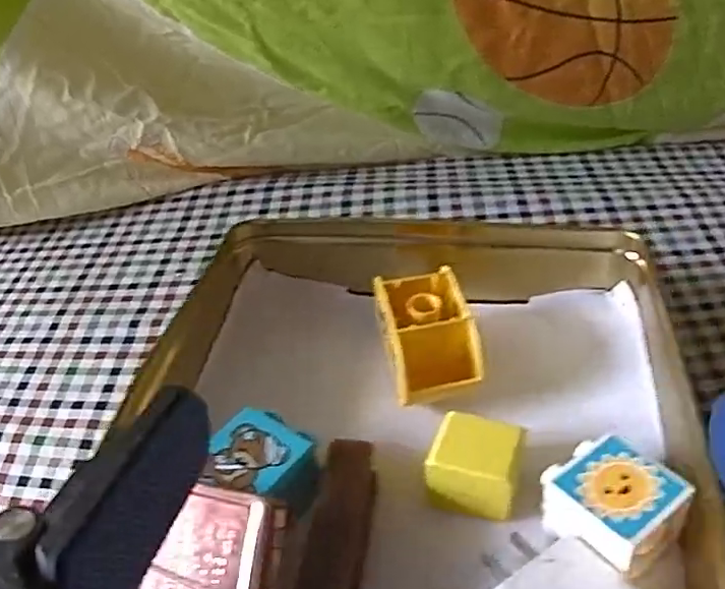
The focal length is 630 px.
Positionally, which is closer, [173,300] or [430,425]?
[430,425]

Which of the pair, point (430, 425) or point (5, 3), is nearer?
point (430, 425)

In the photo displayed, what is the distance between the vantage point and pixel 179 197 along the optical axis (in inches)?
17.15

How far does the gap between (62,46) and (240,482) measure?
31.0 centimetres

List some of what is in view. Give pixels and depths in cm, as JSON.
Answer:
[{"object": "gold tin tray", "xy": [664, 335], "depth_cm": 22.3}]

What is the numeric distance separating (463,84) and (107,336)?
0.859 feet

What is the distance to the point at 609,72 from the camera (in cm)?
36.0

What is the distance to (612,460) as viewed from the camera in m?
0.187

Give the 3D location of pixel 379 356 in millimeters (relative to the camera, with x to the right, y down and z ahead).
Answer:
(8, 28, 283)

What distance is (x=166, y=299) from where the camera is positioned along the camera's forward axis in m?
0.347

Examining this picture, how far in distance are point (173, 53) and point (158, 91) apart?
0.029 metres

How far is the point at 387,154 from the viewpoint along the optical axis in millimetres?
427

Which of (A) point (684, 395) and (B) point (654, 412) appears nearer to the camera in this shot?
(A) point (684, 395)

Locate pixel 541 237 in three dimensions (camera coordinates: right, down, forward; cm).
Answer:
(8.2, -2.6, 27.8)

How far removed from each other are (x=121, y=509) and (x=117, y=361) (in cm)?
24.0

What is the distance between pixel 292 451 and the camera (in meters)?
0.209

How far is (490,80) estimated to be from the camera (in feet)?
1.203

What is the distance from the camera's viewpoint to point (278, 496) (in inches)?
7.83
